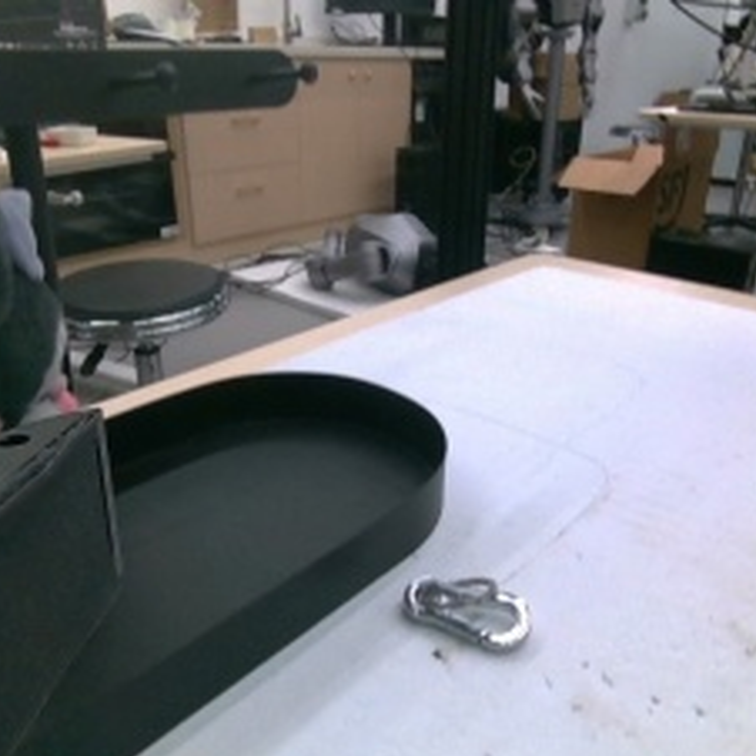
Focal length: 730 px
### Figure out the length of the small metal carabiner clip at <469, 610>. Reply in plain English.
Somewhere around 4.8 cm.

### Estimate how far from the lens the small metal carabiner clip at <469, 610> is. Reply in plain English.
I'd estimate 27.3 cm.

